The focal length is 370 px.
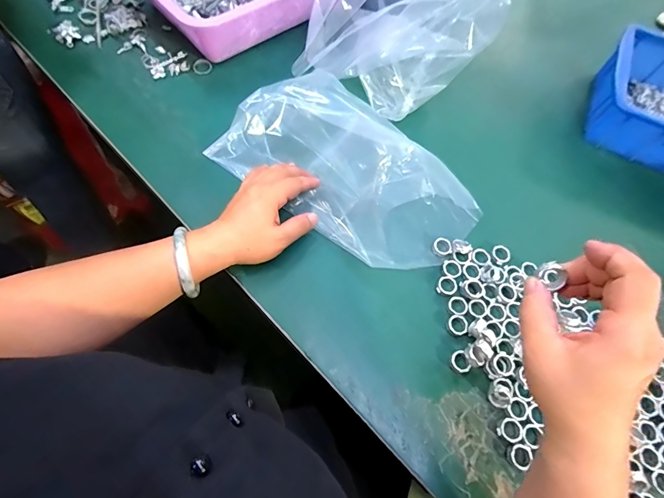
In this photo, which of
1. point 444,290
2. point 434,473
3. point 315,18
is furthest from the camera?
point 315,18

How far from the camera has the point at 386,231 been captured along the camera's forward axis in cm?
42.5

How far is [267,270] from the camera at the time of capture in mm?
392

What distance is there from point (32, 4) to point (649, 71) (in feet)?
2.89

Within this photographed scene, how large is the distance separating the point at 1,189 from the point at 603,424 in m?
1.17

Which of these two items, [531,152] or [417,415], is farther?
[531,152]

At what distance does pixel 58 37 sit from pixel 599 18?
852 mm

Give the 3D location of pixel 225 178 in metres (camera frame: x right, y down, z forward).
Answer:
(-0.126, -0.084, 0.441)

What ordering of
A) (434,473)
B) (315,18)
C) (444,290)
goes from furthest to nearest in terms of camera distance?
(315,18), (444,290), (434,473)

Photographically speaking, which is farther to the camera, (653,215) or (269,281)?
(653,215)

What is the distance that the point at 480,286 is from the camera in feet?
1.31

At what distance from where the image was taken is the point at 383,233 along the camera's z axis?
42.3 cm

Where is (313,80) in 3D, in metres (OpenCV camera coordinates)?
(-0.025, -0.222, 0.492)

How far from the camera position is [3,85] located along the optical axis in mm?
468

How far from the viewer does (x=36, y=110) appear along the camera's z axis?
1.818 ft

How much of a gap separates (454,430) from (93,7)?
691 millimetres

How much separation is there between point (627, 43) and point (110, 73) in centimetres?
68.2

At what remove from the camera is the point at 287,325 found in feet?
1.22

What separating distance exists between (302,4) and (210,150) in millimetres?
264

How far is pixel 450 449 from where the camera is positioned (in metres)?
0.34

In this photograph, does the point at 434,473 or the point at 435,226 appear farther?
the point at 435,226

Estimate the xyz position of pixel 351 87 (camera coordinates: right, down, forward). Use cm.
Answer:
(2.6, -21.9, 50.7)

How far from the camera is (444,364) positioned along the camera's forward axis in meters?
0.37
